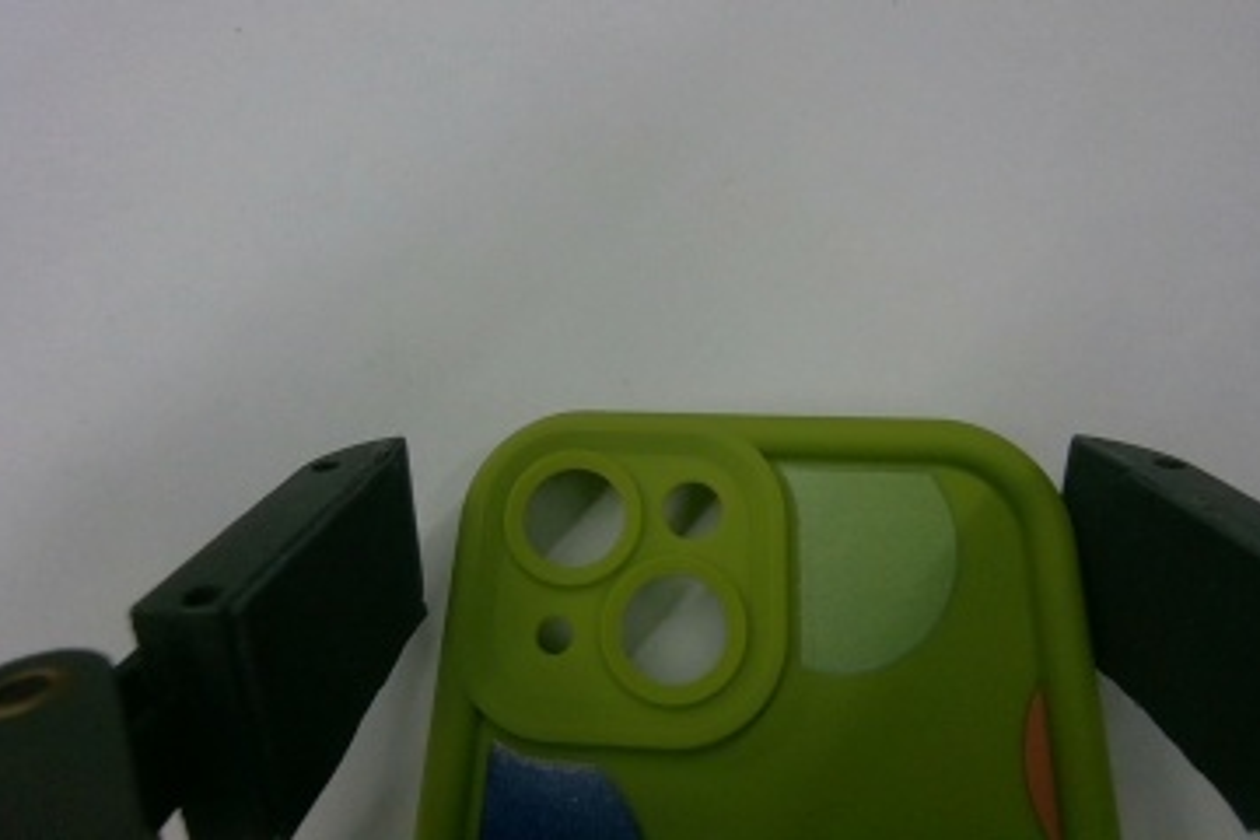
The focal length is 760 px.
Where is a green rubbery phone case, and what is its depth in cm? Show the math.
Pixel: (764, 635)
Endpoints: (449, 626), (1083, 626)
Span in pixels = 1083 - 449 = 634 px
Physical span: about 7.0 cm
Distance = focal length * physical span / span in pixels = 760 * 7.0 / 634 = 8.4 cm
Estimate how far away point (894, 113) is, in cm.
13.9
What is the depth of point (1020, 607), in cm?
8.3
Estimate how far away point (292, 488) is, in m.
0.081
